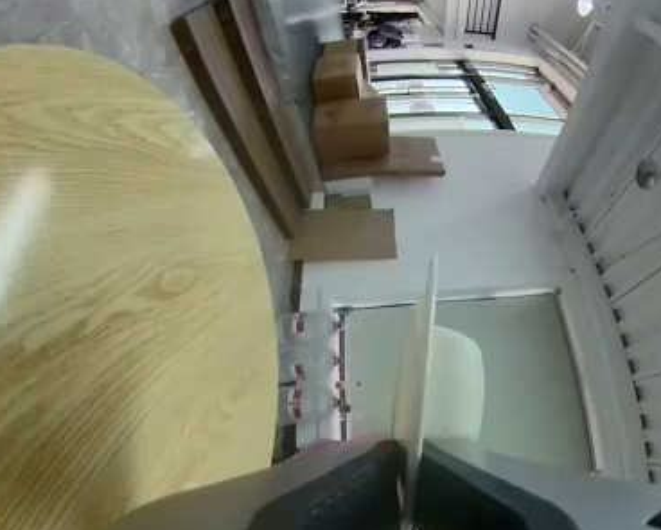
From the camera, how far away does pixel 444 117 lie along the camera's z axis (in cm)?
393.0

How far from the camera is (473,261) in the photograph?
86.03 inches

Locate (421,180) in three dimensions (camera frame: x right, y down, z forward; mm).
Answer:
(930, -933, 2794)

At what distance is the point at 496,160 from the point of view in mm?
2754

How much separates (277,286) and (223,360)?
6.299 ft

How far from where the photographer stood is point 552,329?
1815 mm

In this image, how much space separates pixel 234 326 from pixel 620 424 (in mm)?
2587

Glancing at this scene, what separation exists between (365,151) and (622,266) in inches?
100.31

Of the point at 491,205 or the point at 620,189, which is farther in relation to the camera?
the point at 491,205

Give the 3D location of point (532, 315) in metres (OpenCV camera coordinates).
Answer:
(1.758, 0.403, 1.927)

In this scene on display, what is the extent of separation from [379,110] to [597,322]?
2.699 meters

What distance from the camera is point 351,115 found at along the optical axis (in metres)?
2.410

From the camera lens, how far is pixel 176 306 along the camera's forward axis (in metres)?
0.300

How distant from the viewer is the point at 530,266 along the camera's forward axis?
2.024 m

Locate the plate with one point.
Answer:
(415,372)

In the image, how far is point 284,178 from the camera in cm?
237.7

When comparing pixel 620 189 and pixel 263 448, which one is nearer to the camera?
pixel 263 448

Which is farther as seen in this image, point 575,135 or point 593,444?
point 575,135
